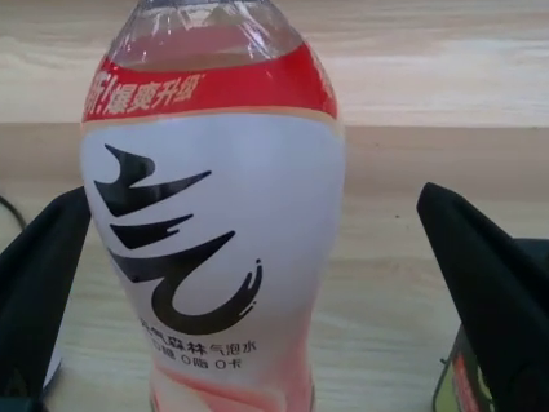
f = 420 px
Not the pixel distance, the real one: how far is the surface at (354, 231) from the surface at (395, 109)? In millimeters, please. 171 millimeters
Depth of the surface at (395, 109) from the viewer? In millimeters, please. 432 millimeters
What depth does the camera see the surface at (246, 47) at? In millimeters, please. 80 millimeters
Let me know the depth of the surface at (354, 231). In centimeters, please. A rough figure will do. 32 centimeters
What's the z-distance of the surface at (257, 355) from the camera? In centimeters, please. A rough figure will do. 11 centimeters
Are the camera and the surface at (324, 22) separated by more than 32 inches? no
